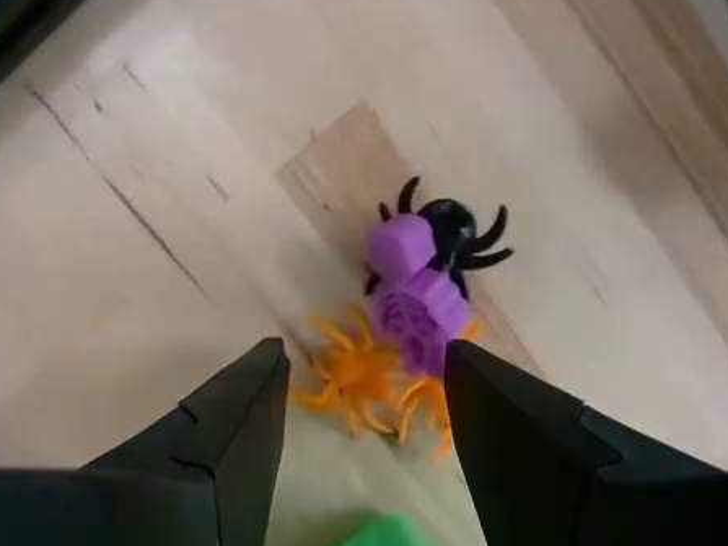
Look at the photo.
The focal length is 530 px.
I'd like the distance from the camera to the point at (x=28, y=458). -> 11.8 centimeters
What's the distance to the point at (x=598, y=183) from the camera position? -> 11.5 centimeters
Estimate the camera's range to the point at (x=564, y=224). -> 11.7 centimeters
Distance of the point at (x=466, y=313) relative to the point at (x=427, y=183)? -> 2.8 centimeters
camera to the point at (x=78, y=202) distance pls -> 10.6 centimeters
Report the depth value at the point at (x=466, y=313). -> 10.9 centimeters
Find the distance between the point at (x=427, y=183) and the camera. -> 11.1 centimeters
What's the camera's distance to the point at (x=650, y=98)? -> 11.2 centimeters
